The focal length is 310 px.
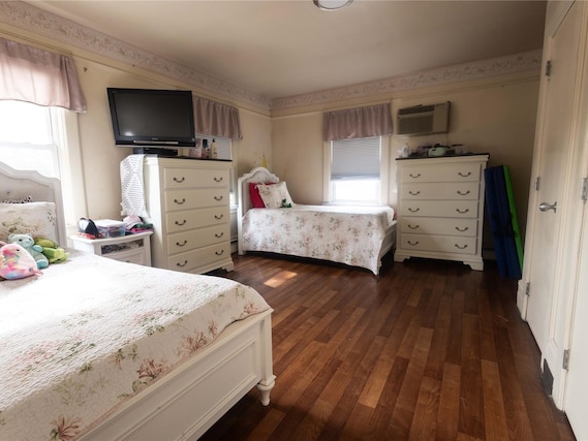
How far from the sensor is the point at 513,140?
3.57 metres

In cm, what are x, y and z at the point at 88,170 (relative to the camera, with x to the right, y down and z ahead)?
(-177, -43, 264)

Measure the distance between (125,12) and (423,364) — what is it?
125 inches

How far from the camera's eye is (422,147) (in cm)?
392

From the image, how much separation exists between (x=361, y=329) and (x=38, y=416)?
1.81m

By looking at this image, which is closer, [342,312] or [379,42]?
[342,312]

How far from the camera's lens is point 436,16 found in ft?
8.34

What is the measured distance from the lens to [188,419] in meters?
1.07

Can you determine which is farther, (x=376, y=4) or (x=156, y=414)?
(x=376, y=4)

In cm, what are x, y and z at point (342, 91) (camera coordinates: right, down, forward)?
(68, -180, 438)

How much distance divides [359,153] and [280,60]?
1696 millimetres

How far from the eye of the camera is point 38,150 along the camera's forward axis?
2353 millimetres

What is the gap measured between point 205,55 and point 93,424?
332 cm

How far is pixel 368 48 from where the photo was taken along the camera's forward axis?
10.2 feet

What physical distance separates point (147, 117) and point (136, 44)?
29.0 inches

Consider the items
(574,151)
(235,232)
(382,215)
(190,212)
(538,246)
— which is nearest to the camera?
(574,151)

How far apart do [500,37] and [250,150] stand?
123 inches

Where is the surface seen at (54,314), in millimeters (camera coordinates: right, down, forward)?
(-802, 315, 1024)

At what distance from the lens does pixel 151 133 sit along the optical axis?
2847 millimetres

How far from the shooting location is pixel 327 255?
11.7 ft

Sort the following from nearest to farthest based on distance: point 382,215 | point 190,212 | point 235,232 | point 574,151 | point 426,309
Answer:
point 574,151, point 426,309, point 190,212, point 382,215, point 235,232

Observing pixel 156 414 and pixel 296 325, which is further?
pixel 296 325

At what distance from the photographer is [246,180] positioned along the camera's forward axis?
4.02 metres
